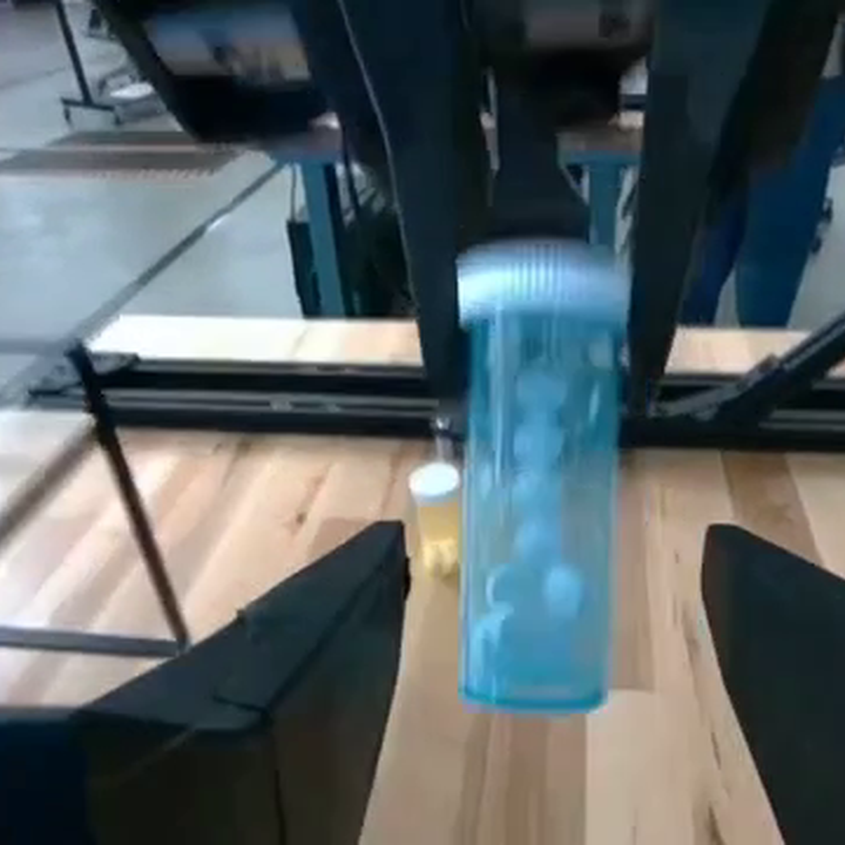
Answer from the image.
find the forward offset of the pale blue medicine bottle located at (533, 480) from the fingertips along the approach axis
0.012 m
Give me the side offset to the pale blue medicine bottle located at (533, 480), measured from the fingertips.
Left: 0.005 m
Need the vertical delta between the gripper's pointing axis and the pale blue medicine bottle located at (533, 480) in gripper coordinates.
Up: 0.007 m
